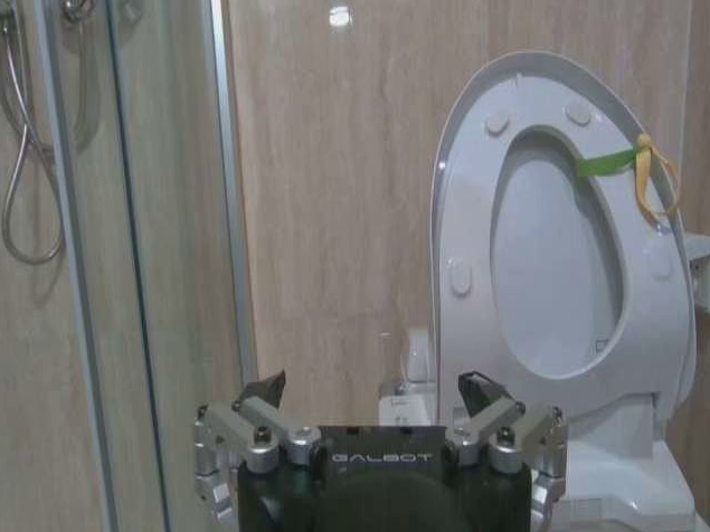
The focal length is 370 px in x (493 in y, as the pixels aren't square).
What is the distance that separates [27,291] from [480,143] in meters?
1.072

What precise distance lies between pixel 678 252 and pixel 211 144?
872 mm

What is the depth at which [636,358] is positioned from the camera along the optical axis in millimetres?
530

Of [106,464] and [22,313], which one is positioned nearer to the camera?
[106,464]

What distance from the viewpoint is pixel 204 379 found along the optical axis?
776 millimetres

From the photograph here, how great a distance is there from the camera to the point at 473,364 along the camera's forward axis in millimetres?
540

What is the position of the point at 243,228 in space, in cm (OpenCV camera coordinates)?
(-27.0, -6.7, 87.8)

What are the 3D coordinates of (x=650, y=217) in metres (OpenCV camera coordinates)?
(0.435, -0.054, 0.530)

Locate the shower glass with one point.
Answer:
(121, 221)

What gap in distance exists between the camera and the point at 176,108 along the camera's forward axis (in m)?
0.740

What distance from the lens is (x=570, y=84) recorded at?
22.99 inches

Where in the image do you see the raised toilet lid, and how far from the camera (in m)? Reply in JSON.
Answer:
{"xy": [467, 221], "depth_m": 0.555}

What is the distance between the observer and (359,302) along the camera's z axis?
895 millimetres

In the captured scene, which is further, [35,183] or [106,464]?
[35,183]

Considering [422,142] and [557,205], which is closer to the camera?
[557,205]

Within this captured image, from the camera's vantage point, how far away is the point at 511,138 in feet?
1.869

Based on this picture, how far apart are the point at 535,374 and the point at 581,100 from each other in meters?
0.334

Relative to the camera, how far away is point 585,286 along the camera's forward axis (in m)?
0.594

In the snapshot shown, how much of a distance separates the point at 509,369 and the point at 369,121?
20.52 inches
